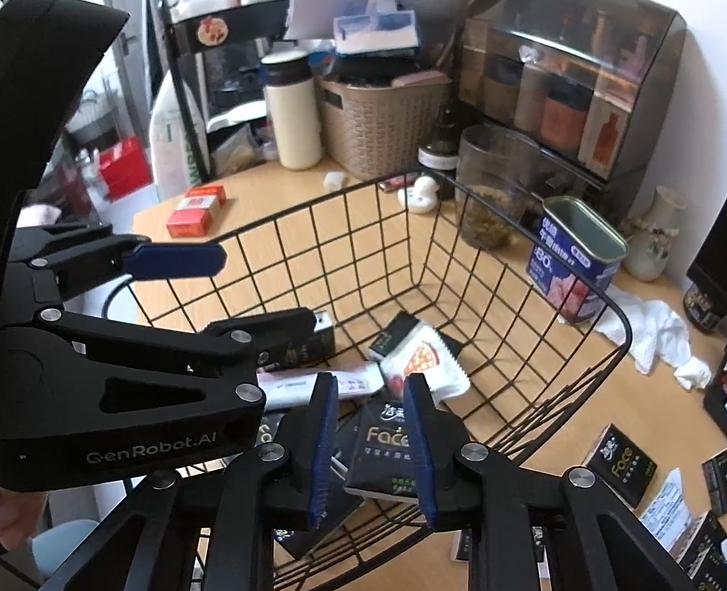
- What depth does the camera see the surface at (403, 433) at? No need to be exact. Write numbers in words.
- Twenty-one centimetres.
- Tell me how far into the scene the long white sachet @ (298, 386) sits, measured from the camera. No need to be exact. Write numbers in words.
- Twenty-five centimetres.
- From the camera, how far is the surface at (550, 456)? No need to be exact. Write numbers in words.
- Twenty-three centimetres.
